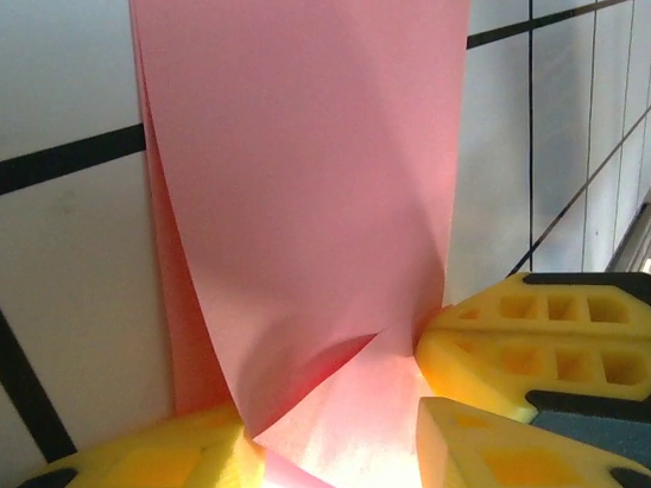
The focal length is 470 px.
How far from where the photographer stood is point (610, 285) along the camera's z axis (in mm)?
139

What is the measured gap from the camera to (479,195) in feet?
0.558

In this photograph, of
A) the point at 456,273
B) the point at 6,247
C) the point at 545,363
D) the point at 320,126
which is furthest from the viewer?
the point at 456,273

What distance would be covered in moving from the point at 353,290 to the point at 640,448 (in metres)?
0.078

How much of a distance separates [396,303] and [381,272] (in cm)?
1.3

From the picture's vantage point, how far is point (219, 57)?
0.081 m

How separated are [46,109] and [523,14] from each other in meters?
0.175

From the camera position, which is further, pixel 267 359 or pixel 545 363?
pixel 545 363

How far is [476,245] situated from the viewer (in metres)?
0.175

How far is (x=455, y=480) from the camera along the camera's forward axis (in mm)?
67

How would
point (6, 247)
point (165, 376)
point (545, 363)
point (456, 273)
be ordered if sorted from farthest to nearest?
1. point (456, 273)
2. point (545, 363)
3. point (165, 376)
4. point (6, 247)

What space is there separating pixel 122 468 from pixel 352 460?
0.073 m

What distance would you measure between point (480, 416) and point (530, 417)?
0.148ft

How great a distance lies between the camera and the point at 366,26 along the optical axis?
0.358 ft

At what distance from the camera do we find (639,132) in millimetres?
407

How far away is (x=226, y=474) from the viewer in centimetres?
6.5

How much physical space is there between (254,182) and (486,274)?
12.5cm

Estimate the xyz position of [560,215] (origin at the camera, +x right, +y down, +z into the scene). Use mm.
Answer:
(128, -16, 254)

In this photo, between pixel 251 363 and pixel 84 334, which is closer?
pixel 84 334

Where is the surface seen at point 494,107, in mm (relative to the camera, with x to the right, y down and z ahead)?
(61, -49, 169)

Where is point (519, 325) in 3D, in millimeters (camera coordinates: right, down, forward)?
(56, 24, 134)

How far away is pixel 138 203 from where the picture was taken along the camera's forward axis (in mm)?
74

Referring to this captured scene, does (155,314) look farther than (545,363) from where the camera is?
No
